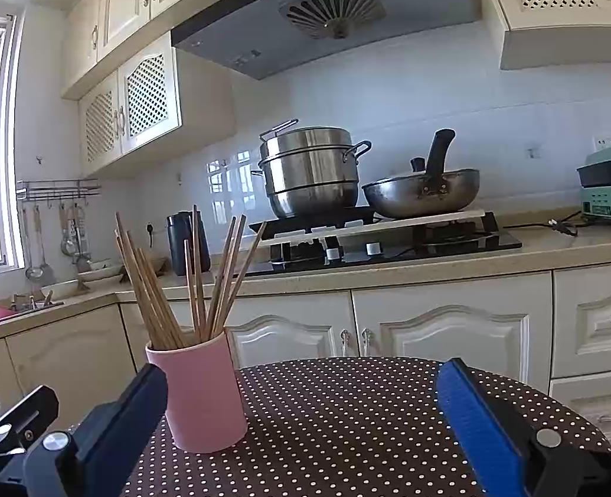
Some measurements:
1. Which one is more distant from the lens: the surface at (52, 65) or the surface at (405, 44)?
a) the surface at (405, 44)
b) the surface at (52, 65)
b) the surface at (52, 65)
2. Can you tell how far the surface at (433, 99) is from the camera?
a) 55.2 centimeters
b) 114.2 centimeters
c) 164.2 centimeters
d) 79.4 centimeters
b) 114.2 centimeters
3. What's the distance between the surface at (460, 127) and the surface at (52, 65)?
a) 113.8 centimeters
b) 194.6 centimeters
b) 194.6 centimeters
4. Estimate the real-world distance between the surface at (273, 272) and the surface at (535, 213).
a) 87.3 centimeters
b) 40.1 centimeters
a) 87.3 centimeters
